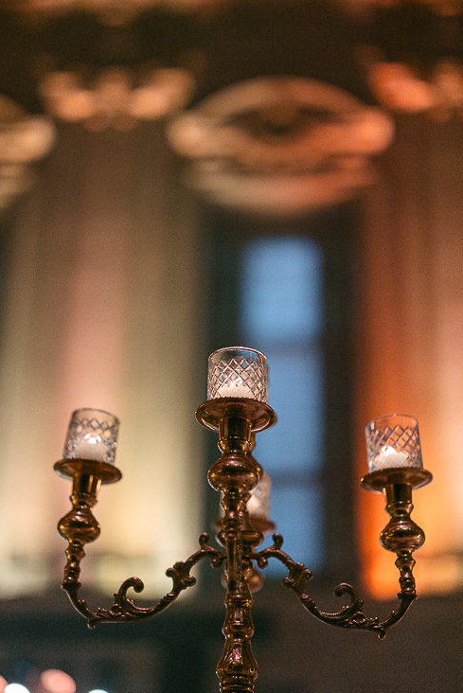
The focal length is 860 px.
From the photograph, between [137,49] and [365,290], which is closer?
[365,290]

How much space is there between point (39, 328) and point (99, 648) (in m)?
1.26

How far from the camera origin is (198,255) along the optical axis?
349 cm

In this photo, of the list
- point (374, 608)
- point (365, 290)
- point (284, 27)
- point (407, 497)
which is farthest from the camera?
point (284, 27)

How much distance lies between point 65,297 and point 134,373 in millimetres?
464

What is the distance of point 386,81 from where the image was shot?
3767mm

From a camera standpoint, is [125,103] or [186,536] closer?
[186,536]

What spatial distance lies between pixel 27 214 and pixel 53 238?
0.60 feet

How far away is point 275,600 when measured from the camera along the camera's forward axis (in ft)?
9.08

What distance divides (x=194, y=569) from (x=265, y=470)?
441mm

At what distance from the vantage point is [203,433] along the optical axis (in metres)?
3.15

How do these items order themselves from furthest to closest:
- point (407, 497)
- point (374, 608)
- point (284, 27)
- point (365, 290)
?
point (284, 27) > point (365, 290) > point (374, 608) > point (407, 497)

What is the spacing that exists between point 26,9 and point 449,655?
339cm

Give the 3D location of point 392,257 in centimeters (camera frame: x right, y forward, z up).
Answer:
(63, 338, 35)

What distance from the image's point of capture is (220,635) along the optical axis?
8.86ft

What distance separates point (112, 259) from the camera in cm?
348

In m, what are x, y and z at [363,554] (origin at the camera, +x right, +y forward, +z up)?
(0.44, 2.87, -0.70)

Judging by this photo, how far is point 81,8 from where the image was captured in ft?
13.4

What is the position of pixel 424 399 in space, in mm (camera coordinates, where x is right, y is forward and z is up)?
(691, 3067, -188)

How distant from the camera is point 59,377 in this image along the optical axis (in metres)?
3.26

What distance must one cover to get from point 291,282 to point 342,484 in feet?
2.85

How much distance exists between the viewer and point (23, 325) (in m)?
3.40

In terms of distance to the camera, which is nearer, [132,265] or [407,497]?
[407,497]
